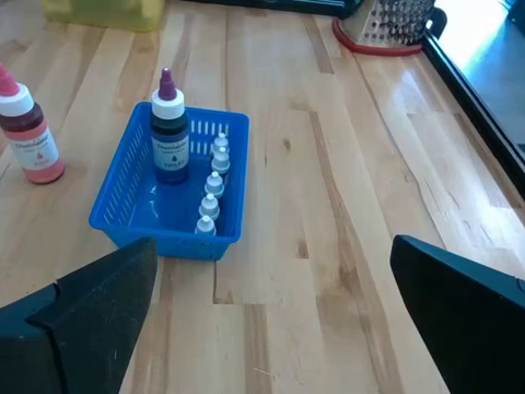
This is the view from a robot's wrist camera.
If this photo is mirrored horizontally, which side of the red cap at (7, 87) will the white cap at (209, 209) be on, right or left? Left
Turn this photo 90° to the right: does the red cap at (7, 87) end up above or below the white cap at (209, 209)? Above
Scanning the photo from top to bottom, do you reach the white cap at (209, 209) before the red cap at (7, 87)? No
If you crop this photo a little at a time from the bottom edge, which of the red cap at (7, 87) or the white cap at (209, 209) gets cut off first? The white cap
